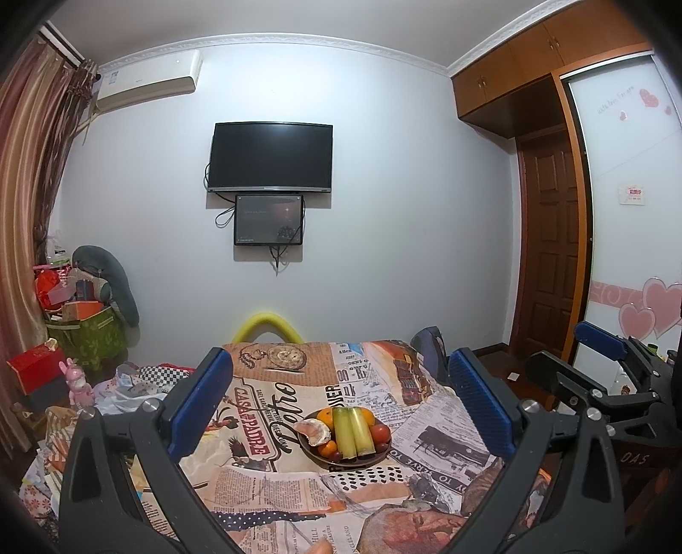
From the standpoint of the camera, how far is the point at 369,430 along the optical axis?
0.45 metres

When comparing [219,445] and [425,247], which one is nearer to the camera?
[219,445]

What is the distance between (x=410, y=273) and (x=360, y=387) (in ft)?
3.90

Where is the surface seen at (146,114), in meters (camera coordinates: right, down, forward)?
(-1.330, -1.089, 1.150)

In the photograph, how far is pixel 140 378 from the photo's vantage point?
2.000ft

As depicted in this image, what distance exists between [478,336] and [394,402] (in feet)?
5.86

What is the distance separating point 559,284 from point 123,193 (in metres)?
3.19

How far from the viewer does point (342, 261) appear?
162.8 centimetres

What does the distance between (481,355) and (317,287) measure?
5.341ft

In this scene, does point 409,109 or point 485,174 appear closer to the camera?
point 409,109

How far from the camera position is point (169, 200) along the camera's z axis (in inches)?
51.12

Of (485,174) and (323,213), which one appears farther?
(485,174)

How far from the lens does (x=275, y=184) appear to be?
1392 millimetres

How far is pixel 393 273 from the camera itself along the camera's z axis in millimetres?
1730

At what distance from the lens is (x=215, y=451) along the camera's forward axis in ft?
1.24

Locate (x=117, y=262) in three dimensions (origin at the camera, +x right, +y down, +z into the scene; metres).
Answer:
(-1.349, -0.074, 1.143)

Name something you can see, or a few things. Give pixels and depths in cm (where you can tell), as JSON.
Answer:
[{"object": "TV", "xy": [271, 158], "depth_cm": 136.8}, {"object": "pink toy", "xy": [77, 384]}, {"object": "dark round plate", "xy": [344, 464], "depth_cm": 38.2}, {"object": "newspaper-print cloth", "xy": [273, 477], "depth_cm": 35.2}, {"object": "yellow foam arch", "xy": [267, 326], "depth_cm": 153.1}, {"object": "red tomato", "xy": [380, 434], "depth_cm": 44.9}]

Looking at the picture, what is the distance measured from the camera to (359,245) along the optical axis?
1.65 m
